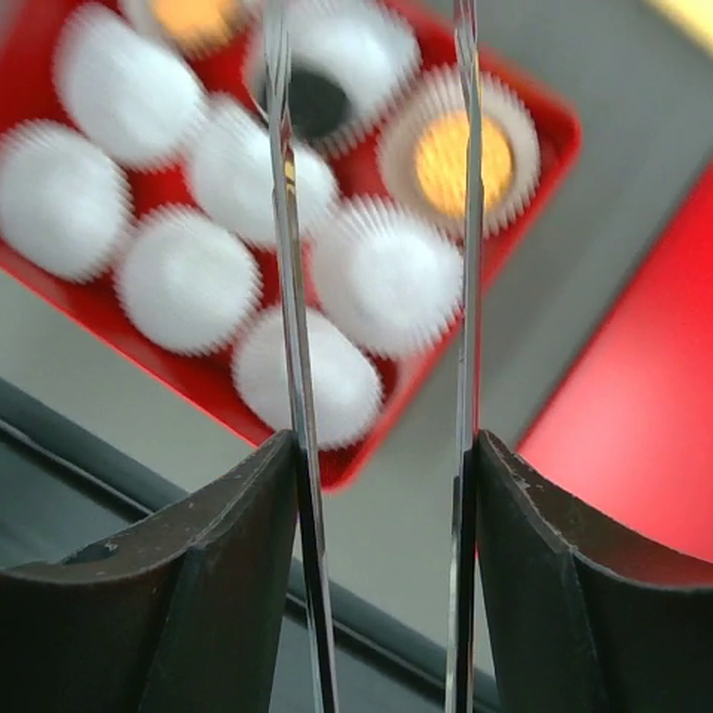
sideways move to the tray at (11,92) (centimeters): left 18
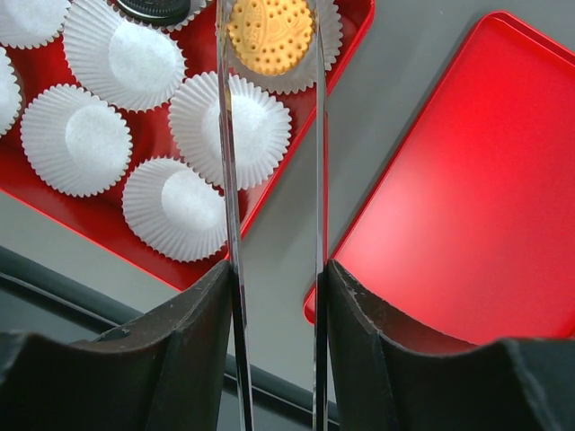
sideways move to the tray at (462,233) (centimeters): right 13
